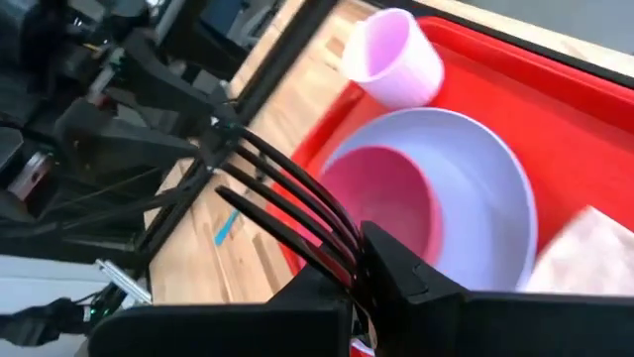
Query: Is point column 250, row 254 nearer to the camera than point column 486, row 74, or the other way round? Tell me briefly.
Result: Pretty sure it's point column 486, row 74.
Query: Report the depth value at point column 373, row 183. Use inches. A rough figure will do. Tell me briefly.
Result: Point column 373, row 183 sits about 13 in away.
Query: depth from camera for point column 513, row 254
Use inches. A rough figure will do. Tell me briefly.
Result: About 10 in.
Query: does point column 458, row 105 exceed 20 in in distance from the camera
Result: no
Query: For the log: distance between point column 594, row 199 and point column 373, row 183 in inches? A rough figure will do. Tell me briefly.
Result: It comes to 7 in.
